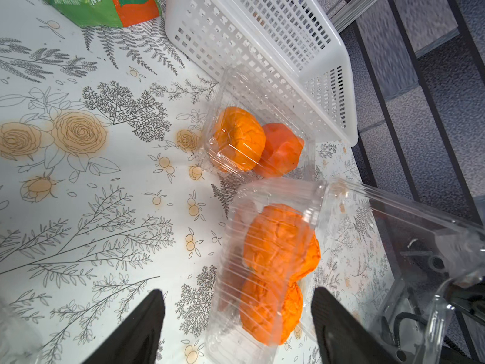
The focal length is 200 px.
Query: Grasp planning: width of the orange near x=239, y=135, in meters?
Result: The orange near x=239, y=135: about 0.061 meters.
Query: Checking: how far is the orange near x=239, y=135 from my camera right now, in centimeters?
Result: The camera is 23.0 centimeters from the orange near x=239, y=135.
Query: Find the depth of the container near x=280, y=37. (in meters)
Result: 0.427 meters from the camera.
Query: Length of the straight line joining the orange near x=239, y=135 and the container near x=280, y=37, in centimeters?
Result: My estimate is 31.8 centimeters.
